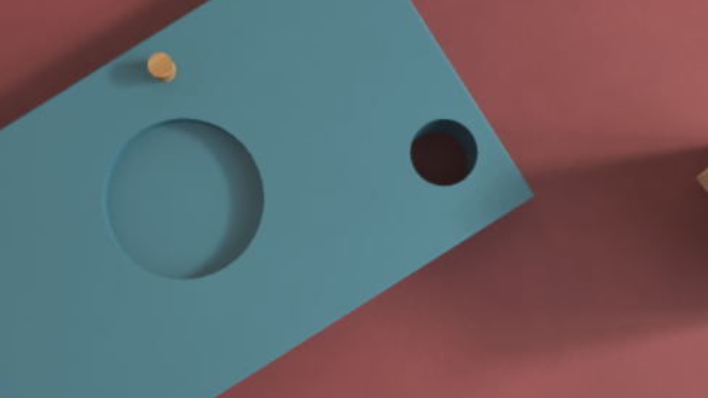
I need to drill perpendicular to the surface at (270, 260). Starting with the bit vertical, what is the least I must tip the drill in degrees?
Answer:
0 deg
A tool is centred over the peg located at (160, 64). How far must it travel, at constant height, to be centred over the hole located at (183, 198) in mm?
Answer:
34 mm
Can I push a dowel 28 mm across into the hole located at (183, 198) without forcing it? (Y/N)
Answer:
Y
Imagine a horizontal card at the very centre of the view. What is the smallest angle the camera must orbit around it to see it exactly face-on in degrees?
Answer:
7 deg
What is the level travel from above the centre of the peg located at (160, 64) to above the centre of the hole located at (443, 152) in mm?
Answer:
75 mm
